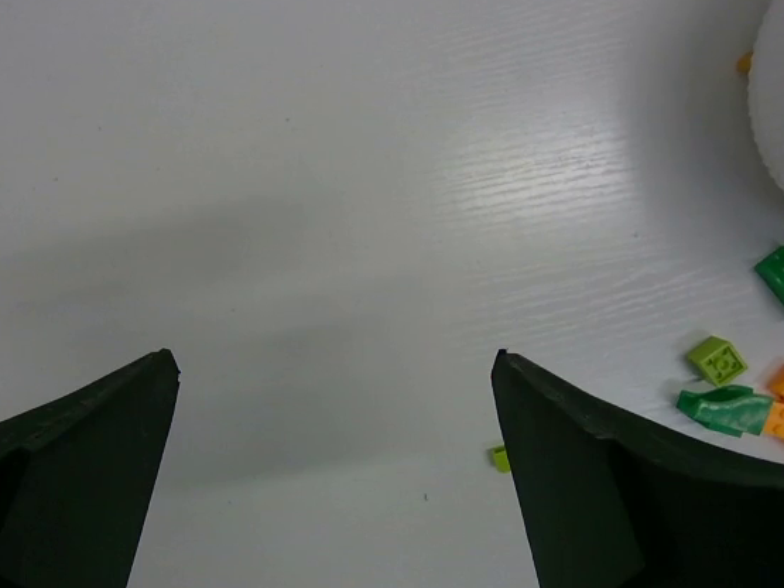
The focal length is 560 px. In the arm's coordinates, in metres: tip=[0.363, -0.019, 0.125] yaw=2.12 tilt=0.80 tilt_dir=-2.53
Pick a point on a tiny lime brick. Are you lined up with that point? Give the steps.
Tiny lime brick: at (716, 359)
Spot straight below the gripper: (357, 316)
Gap right in the image ≈ 0.165 m
Gap up in the image ≈ -0.020 m
Image right, in the arm's axes = (cos(yaw), sin(yaw)) = (cos(2.12), sin(2.12)) = (-0.522, 0.853)
Image up, in the arm's axes = (-sin(yaw), cos(yaw)) = (-0.853, -0.522)
Move = gap right * image right + gap up * image up = 0.165 * (-0.522, 0.853) + (-0.020) * (-0.853, -0.522) = (-0.069, 0.151) m
Goal = tip + move = (0.363, -0.019) + (-0.069, 0.151) = (0.294, 0.132) m
Distance to move = sqrt((-0.069)^2 + 0.151^2) = 0.166 m
Lined up (within 0.02 m)? 0.166 >= 0.02, so no
